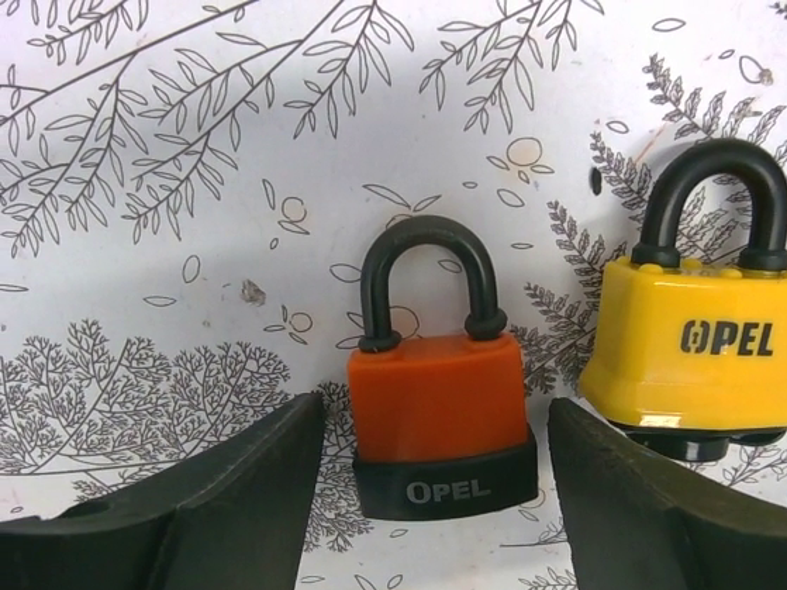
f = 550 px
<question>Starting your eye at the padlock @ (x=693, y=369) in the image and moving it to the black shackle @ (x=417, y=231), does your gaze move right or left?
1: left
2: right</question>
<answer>1</answer>
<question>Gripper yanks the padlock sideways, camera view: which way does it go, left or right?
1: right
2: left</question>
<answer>2</answer>
